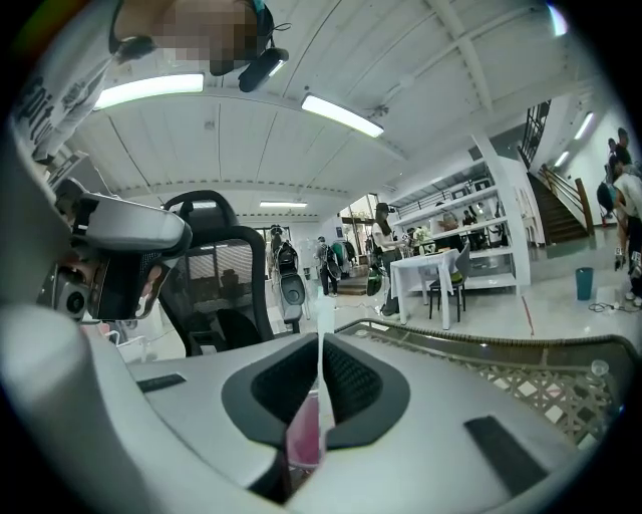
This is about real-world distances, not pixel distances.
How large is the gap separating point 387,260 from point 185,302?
5.869 ft

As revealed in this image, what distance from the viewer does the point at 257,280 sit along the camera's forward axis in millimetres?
434

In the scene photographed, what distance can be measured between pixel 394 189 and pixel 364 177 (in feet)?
12.331

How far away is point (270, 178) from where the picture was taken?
8.652ft

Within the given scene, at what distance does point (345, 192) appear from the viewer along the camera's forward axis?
12.249ft

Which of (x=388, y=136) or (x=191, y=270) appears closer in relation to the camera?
(x=191, y=270)

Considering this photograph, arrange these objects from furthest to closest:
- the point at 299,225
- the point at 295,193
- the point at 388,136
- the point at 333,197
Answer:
the point at 299,225, the point at 333,197, the point at 295,193, the point at 388,136

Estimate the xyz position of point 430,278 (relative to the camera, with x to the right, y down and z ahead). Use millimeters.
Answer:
(1862, 401, 2233)

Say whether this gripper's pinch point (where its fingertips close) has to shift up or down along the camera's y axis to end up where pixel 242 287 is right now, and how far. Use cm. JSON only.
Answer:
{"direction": "down", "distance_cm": 4.8}

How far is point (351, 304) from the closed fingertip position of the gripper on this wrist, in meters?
2.617

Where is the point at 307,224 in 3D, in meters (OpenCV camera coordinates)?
(-0.448, -0.993, 4.831)

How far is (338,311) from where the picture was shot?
232.5 cm

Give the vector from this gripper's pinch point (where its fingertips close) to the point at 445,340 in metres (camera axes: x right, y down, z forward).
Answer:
(0.243, 0.110, 0.109)

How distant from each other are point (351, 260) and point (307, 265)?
1.528 meters

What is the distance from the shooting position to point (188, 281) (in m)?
0.381

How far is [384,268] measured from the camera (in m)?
1.715

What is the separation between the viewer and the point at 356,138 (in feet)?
6.027

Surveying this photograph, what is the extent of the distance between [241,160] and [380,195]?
559.9 cm

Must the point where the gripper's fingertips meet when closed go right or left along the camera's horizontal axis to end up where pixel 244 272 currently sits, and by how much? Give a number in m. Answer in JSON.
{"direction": "left", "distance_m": 0.226}

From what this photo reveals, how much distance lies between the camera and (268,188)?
9.084 feet

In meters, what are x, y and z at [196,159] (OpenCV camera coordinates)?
(-1.842, -1.412, 1.621)

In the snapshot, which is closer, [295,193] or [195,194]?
[195,194]

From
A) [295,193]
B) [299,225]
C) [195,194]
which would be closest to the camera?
[195,194]

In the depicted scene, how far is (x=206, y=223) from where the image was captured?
15.51 inches

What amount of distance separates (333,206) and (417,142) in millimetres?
2673

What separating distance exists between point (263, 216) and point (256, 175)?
6.430 feet
